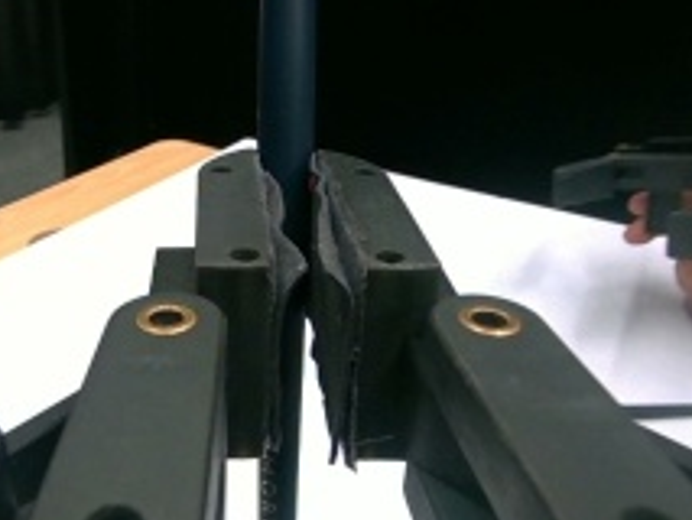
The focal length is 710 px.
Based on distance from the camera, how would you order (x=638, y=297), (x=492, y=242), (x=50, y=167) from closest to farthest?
(x=638, y=297) < (x=492, y=242) < (x=50, y=167)

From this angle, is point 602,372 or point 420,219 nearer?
point 602,372

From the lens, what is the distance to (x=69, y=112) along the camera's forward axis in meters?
1.46

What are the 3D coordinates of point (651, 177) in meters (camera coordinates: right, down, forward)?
(0.177, -0.049, 0.446)

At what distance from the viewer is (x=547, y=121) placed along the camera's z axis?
939 mm

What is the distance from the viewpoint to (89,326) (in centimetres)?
39.4

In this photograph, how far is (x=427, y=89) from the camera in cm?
101.6

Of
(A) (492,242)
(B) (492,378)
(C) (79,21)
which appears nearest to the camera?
(B) (492,378)

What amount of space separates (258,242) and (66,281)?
0.39 m

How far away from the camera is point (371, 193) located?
0.10 metres

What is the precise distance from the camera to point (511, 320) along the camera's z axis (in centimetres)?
7.8

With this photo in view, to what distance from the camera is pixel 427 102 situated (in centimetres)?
102.0

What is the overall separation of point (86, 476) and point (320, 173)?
0.06 meters

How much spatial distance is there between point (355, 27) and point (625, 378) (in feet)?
2.52

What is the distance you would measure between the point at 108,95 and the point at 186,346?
1.51 meters

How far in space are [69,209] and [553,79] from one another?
632 mm

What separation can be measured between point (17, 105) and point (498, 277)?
241.1 cm

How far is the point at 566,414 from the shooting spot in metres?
0.06

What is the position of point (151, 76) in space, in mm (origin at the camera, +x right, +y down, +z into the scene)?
(-392, -370, 1371)

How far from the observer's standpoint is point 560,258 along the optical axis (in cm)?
53.6

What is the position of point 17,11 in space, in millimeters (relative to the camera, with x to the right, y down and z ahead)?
(-1150, -877, 2316)

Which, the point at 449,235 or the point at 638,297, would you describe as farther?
the point at 449,235
